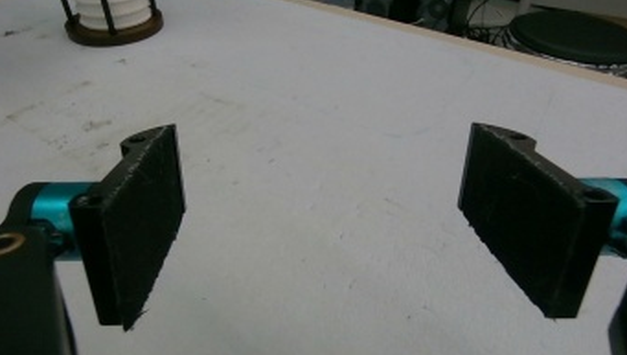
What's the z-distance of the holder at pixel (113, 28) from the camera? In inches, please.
16.1 inches
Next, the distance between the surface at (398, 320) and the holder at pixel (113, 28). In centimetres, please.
40.3 centimetres
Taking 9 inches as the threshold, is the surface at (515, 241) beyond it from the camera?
no
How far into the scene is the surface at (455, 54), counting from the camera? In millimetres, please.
423 millimetres
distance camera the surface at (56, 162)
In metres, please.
0.271 metres
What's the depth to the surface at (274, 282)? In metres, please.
0.209 metres
